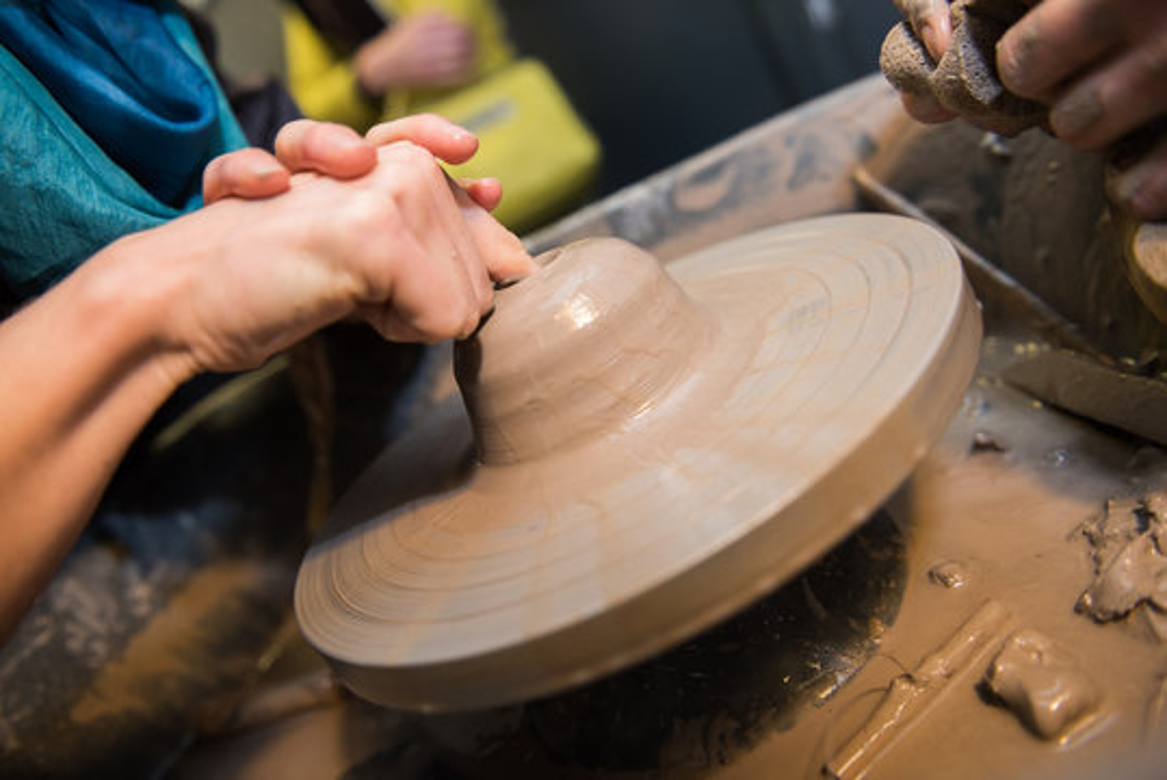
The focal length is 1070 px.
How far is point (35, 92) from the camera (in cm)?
55.6
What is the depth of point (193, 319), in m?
0.44
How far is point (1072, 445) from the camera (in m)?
0.56
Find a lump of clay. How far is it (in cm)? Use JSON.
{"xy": [1042, 685], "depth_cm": 42.4}
